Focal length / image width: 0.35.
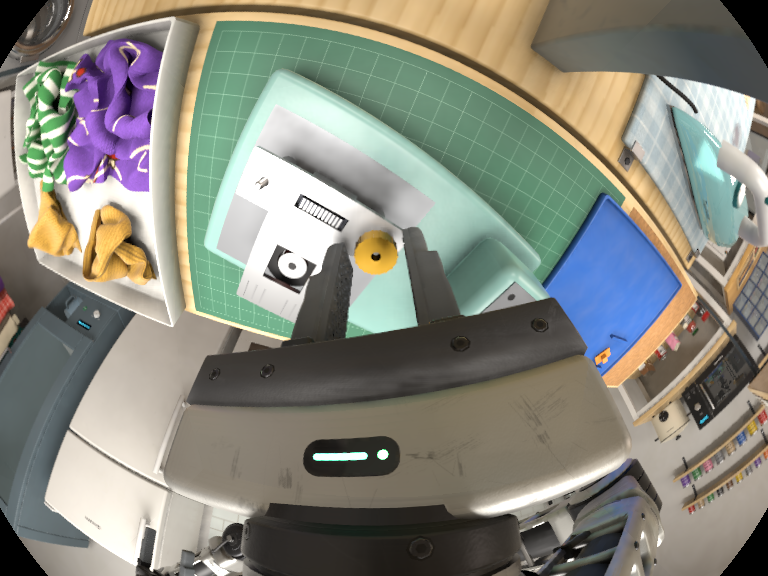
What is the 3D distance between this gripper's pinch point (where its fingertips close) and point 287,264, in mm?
63

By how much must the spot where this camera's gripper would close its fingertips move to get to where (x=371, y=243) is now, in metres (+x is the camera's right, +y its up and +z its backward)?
(-0.002, 0.002, 0.009)

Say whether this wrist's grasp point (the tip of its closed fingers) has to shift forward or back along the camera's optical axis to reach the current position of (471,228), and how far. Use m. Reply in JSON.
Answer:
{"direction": "forward", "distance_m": 0.051}

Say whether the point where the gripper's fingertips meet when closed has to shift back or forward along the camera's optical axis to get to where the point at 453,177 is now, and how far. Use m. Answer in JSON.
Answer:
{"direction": "forward", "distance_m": 0.029}

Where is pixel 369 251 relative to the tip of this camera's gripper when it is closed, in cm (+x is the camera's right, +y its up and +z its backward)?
(-0.4, -0.2, 0.6)

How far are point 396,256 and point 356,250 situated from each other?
0.88 inches

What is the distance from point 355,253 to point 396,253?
0.074ft

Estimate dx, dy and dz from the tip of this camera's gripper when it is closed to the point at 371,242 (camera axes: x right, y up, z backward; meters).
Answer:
(-0.002, 0.003, 0.009)

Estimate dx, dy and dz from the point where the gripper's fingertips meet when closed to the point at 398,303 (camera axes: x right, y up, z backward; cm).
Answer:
(1.8, -3.6, -9.7)

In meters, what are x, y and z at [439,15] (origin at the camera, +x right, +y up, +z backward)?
(0.043, 0.212, -0.126)

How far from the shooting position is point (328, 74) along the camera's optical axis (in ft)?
0.52

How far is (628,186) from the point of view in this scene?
215 millimetres

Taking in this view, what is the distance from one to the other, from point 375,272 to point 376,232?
0.077 ft

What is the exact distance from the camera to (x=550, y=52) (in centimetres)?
12.2

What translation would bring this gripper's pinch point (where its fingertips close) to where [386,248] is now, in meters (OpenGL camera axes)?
(0.006, 0.000, 0.006)

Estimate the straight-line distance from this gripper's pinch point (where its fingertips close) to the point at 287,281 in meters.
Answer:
0.07

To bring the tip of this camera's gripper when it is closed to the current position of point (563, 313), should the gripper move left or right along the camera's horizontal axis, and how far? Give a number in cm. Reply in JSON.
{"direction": "right", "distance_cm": 5.0}

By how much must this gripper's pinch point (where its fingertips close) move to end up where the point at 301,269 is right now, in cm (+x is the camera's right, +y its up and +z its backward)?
(-5.1, -0.9, -2.2)

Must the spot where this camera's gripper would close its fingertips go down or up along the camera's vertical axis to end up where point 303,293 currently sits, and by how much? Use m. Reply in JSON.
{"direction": "down", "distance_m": 0.025}

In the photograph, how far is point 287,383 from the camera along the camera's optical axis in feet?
0.20
